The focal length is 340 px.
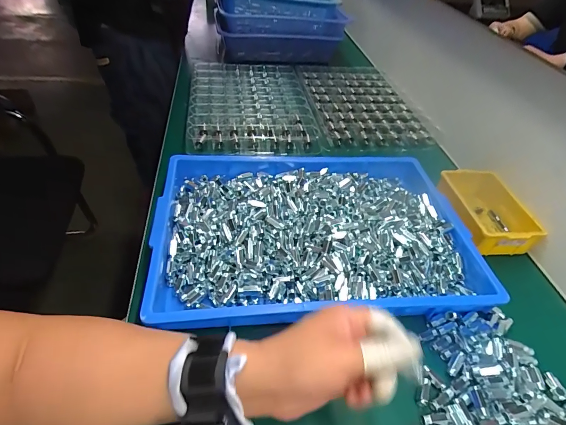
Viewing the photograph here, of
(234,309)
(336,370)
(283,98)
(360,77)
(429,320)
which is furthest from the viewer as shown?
(360,77)

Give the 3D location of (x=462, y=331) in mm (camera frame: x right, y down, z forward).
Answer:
(215, 143, 408)

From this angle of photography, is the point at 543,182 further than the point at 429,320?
Yes

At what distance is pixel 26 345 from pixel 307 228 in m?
0.320

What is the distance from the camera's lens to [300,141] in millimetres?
659

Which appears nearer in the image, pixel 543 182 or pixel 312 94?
pixel 543 182

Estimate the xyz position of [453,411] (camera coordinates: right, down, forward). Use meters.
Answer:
(0.172, 0.201, 0.342)

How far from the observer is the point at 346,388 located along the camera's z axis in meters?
0.267

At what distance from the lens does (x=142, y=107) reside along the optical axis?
2.952 feet

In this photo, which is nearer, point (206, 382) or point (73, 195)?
point (206, 382)

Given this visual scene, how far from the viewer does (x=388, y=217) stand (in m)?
0.484

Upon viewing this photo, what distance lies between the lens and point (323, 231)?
43.9cm

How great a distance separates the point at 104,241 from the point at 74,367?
67.16 inches

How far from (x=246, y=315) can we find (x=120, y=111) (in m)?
0.801

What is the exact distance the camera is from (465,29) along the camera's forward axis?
124.7 centimetres

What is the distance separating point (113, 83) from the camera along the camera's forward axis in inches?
34.68

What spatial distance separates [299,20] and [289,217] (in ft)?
2.218

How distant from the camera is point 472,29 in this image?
123.4cm

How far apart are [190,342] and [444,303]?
0.288 m

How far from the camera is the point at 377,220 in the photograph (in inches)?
18.74

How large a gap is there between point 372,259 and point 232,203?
0.676 feet

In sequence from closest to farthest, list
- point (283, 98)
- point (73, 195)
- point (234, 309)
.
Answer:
point (234, 309) < point (283, 98) < point (73, 195)

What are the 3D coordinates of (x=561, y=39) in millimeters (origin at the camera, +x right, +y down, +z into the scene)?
(1071, -665, 1306)
